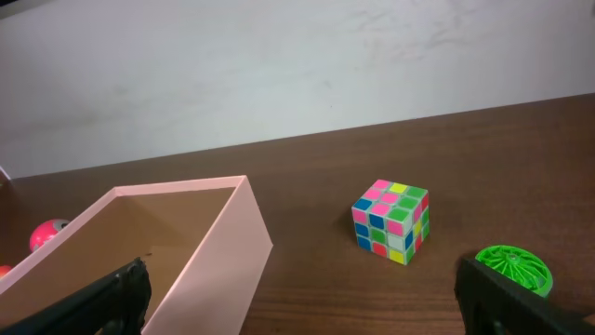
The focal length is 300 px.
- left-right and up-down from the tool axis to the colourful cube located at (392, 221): 9 centimetres right, 9 centimetres down.
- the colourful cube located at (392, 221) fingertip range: 20 centimetres.
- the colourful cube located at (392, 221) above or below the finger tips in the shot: Above.
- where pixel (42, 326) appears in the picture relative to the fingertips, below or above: Below.
